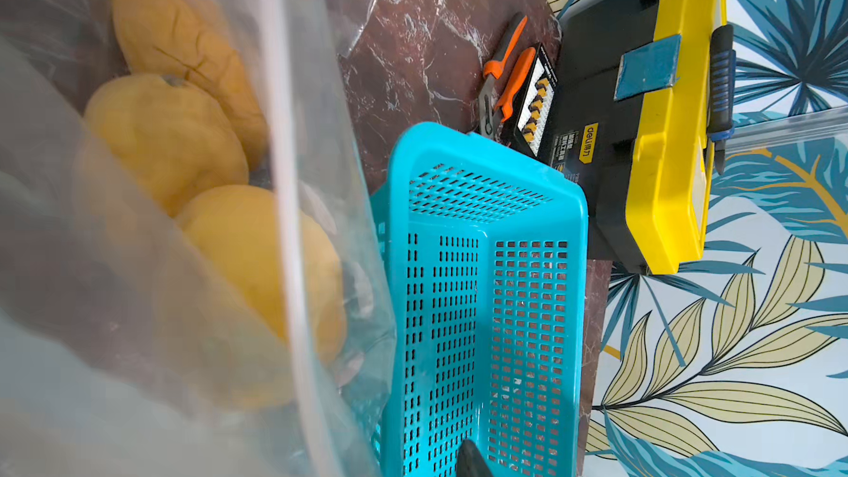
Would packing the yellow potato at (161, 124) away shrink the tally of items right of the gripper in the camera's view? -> no
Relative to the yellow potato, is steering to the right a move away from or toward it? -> away from
